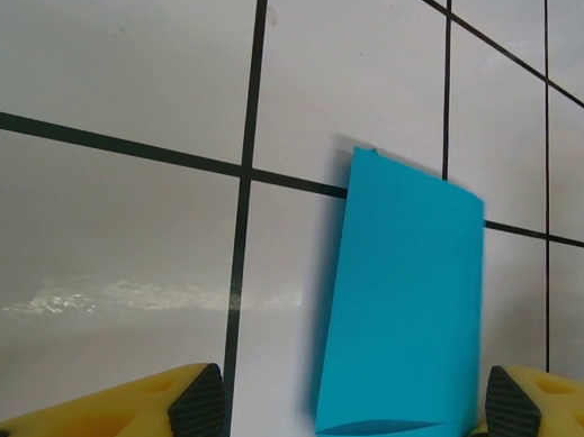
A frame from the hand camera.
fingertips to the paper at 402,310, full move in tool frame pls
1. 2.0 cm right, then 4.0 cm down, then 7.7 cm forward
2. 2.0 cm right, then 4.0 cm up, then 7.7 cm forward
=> 1
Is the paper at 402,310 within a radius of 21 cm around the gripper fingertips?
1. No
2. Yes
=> 2
